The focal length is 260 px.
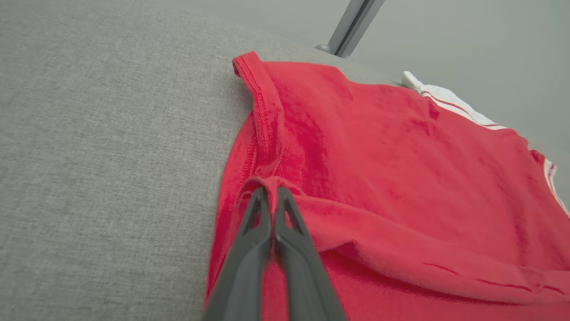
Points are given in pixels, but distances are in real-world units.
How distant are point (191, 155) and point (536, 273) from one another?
27.5 cm

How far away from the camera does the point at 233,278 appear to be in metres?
0.062

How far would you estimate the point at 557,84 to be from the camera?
0.698 metres

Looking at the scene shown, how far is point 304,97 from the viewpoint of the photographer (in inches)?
7.77

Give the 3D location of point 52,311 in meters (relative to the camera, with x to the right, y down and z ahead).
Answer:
(-0.094, 0.061, 0.093)

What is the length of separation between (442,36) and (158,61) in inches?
25.98

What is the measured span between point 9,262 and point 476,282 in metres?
0.254

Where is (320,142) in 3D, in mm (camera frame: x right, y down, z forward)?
(25, -13, 184)

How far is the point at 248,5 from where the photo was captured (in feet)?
1.902

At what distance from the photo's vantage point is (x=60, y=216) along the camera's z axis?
4.49 inches

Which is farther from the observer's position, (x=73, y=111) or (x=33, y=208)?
(x=73, y=111)

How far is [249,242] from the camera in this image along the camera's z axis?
74 millimetres

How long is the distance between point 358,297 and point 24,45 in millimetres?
276

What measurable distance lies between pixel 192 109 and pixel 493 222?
27.1cm

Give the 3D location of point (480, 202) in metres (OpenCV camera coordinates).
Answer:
(0.181, 0.039, 0.233)

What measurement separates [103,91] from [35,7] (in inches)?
4.87

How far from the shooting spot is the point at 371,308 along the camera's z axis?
5.60 inches

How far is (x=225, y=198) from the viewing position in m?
0.145

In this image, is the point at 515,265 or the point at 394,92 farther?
the point at 394,92

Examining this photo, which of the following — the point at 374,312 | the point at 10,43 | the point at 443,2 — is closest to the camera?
the point at 374,312

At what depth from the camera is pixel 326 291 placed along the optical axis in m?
0.060

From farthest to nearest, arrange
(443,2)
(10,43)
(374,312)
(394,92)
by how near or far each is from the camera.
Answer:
1. (443,2)
2. (394,92)
3. (10,43)
4. (374,312)

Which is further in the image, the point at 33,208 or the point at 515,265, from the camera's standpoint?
the point at 515,265
